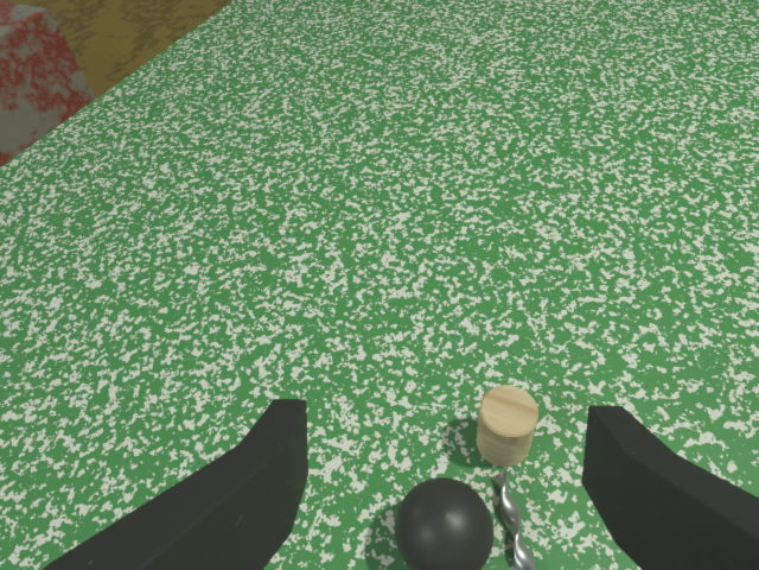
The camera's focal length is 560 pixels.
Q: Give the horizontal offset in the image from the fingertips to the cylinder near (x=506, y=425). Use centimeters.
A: right: 3.6 centimeters
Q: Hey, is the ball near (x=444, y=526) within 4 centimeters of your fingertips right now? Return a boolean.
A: false
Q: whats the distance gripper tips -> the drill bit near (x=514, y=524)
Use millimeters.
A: about 143 millimeters
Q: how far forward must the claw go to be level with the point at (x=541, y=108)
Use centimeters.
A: about 35.8 centimeters
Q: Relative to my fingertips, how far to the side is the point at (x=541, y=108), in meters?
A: right: 0.100 meters
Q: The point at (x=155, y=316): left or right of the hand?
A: left
